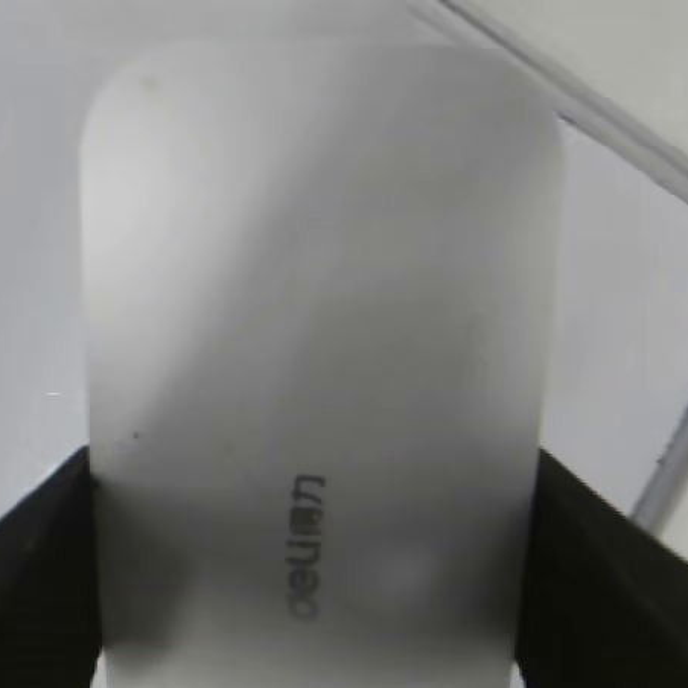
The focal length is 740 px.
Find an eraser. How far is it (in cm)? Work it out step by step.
Location: (317, 335)
Edges: (89, 384), (542, 384)
Apparent size = 542 − 89 = 453 px
Physical size ≈ 6.1 cm
Distance from the camera = focal length × physical size ÷ apparent size = 740 × 6.1 ÷ 453 = 10.0 cm
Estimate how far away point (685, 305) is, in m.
0.377
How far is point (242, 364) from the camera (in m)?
0.099
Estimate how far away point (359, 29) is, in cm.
34.9
